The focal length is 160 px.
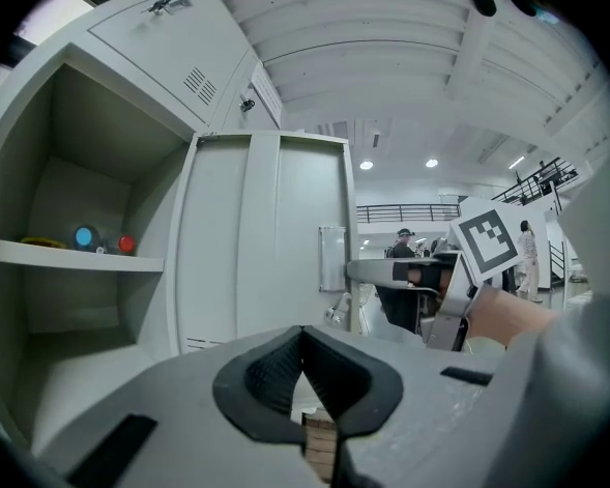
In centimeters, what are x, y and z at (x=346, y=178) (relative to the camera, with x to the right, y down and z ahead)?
(6.2, -9.7, 22.2)

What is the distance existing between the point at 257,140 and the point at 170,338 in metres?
0.309

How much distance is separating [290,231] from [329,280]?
81 mm

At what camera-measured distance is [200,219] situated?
18.9 centimetres

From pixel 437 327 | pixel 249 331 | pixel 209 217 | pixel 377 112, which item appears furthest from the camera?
pixel 377 112

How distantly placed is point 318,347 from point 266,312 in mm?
106

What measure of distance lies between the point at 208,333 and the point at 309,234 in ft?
0.621

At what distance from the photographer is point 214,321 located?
172 millimetres

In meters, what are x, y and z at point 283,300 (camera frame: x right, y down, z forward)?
(-0.026, 0.068, 0.179)

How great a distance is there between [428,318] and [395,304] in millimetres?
53

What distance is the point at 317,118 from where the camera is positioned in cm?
139.6

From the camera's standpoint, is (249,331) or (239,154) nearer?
(249,331)

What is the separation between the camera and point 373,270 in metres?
0.170

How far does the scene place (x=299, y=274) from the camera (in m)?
0.192

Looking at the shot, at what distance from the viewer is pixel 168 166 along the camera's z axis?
241 mm

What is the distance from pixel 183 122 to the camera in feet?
0.557

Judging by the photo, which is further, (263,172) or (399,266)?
(263,172)

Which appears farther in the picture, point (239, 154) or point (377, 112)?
point (377, 112)

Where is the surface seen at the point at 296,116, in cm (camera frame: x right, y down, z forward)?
(-7.7, -134.8, 139.9)

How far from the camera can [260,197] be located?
0.645 feet

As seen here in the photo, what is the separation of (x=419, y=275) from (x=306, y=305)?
0.133 meters

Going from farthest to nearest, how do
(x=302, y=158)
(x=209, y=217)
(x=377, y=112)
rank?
(x=377, y=112)
(x=302, y=158)
(x=209, y=217)

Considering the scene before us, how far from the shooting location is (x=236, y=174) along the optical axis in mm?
204
